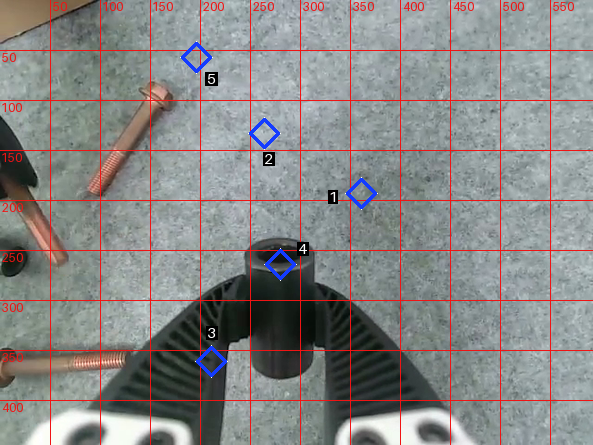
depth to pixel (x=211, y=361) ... 95 mm
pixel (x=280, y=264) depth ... 115 mm
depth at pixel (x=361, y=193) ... 240 mm
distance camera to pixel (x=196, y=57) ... 267 mm
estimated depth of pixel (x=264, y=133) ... 252 mm
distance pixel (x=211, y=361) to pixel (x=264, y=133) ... 178 mm
